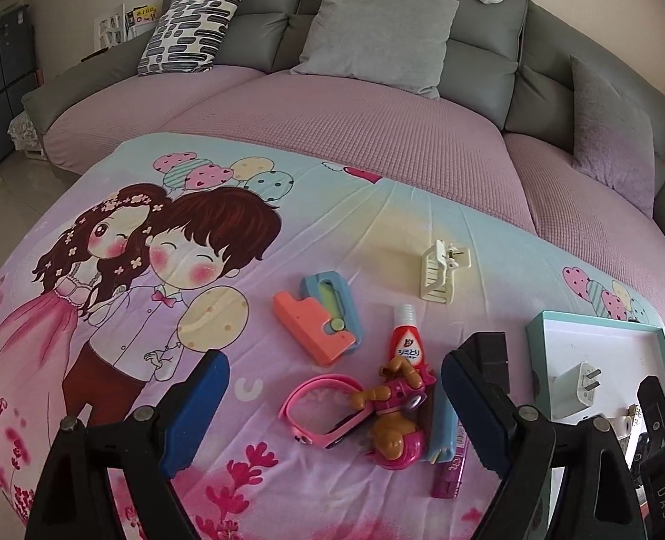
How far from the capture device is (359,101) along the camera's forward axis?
1.805 ft

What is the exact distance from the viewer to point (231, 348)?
219mm

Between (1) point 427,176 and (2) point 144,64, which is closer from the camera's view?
(1) point 427,176

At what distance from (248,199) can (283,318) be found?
16.2cm

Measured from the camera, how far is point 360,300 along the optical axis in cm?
25.4

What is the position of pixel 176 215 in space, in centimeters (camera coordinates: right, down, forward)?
(-17.5, -6.1, 29.2)

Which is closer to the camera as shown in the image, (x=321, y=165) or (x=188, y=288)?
(x=188, y=288)

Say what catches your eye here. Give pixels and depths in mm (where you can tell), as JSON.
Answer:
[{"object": "cream hair clip", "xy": [442, 270], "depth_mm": 244}, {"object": "pink band", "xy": [316, 406]}, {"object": "black adapter", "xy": [492, 361], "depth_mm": 189}]

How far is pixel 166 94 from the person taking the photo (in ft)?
2.007

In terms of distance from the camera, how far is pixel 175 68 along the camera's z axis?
724 millimetres

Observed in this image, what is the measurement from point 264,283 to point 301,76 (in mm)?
658

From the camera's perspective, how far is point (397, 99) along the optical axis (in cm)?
58.4

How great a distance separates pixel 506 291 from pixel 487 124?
24.90 inches

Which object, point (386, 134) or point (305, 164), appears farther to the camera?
point (386, 134)

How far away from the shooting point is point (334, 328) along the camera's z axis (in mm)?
220

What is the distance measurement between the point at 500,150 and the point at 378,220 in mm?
447

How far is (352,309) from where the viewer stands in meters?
0.234

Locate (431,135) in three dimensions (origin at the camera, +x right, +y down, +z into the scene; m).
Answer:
(0.188, -0.255, 0.489)
